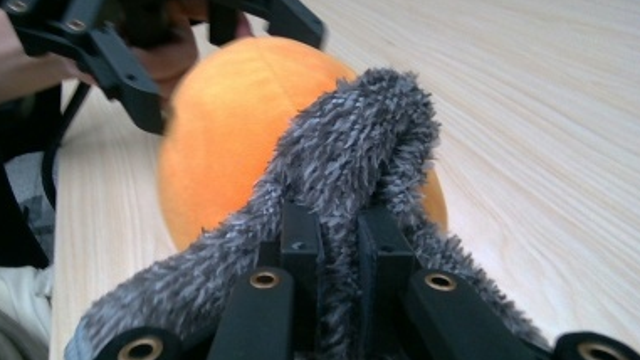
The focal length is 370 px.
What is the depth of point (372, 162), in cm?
8.9
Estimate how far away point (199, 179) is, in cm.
13.0
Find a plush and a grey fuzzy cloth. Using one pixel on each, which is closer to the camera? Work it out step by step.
Plush: at (241, 98), depth: about 12.3 cm
Grey fuzzy cloth: at (350, 164), depth: about 8.7 cm
Compare the depths: 8.7 < 12.3
Closer: grey fuzzy cloth
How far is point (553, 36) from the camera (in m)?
0.346
